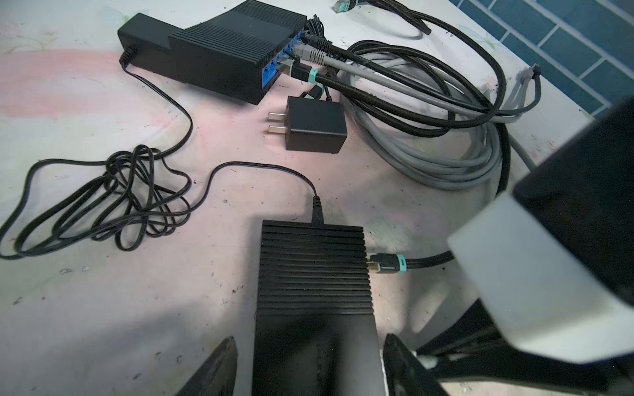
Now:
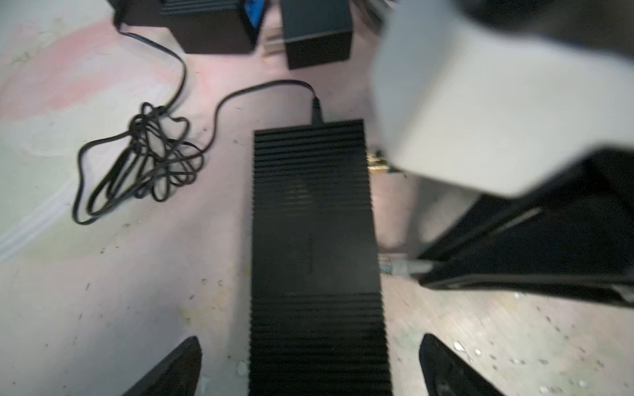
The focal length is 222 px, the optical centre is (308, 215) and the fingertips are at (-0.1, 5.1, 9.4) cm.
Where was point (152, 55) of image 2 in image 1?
[152, 98]
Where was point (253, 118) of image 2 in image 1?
[247, 183]
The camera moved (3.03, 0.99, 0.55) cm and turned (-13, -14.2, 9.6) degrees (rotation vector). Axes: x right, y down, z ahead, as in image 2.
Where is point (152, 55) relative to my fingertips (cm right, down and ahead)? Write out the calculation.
In image 1: (152, 98)
Lens distortion: small
With the camera's turn undone = (152, 98) rotated by (13, 14.2, -9.6) degrees = (189, 73)
Shift in x = 189 − 152 = 37 px
Pixels from centre = 189 − 308 = -119 px
Depth = (focal length × move right − pixels from centre × move ahead) ÷ shift = (222 × 3.03 − (-119) × 0.55) ÷ 37 = (672.66 − (-65.45)) ÷ 37 = 738.11 ÷ 37 = 19.9 cm
Right of the camera ≈ -14.0 cm
Down from the camera ≈ -13.5 cm
Offset = (right, down, depth) − fingertips = (-14.0, -13.5, 19.9) − (-0.1, 5.1, 9.4) = (-13.9, -18.6, 10.5) cm
Would the fingertips close on that exact spot? no
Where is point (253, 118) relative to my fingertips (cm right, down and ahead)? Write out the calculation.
In image 1: (247, 183)
Lens distortion: small
With the camera's turn undone = (247, 183) rotated by (13, 14.2, -9.6) degrees = (293, 138)
Shift in x = 293 − 253 = 40 px
Pixels from centre = 293 − 308 = -15 px
Depth = (focal length × move right − pixels from centre × move ahead) ÷ shift = (222 × 3.03 − (-15) × 0.55) ÷ 40 = (672.66 − (-8.25)) ÷ 40 = 680.91 ÷ 40 = 17.0 cm
Right of the camera ≈ -4.2 cm
Down from the camera ≈ -7.0 cm
Offset = (right, down, depth) − fingertips = (-4.2, -7.0, 17.0) − (-0.1, 5.1, 9.4) = (-4.1, -12.1, 7.6) cm
Would the fingertips close on that exact spot? no
